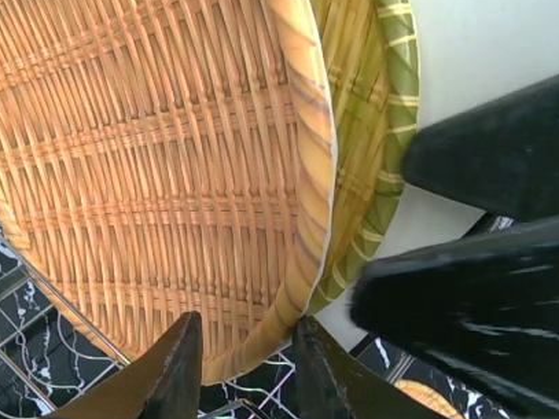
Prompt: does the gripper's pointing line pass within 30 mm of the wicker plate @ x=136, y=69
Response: no

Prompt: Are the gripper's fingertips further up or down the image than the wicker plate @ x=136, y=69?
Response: The gripper's fingertips are further down in the image.

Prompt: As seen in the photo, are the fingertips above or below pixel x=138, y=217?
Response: The fingertips appear below pixel x=138, y=217 in the photo.

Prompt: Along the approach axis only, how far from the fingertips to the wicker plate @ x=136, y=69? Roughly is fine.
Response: Around 0.09 m forward.

